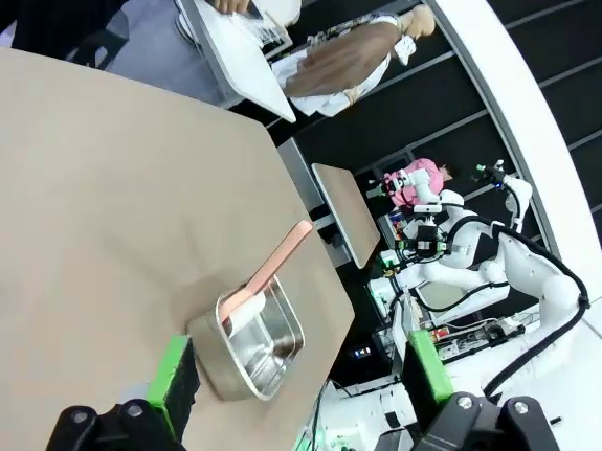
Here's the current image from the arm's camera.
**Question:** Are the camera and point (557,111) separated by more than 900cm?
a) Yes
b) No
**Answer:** b

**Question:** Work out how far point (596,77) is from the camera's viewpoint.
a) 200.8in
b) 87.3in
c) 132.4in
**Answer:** c

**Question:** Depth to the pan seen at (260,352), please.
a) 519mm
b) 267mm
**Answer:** a

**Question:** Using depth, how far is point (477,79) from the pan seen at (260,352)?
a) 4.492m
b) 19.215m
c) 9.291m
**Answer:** a

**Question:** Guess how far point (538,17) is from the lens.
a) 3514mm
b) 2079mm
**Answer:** a

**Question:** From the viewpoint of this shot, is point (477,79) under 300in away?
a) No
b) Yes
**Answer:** b

